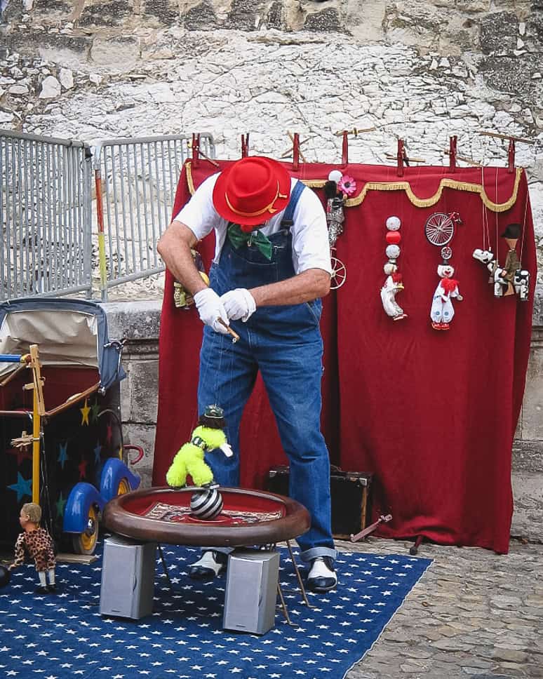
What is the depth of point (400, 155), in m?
9.523
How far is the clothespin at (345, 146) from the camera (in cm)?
959.9
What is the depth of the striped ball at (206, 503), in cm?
700.0
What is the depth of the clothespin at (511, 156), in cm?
933.4
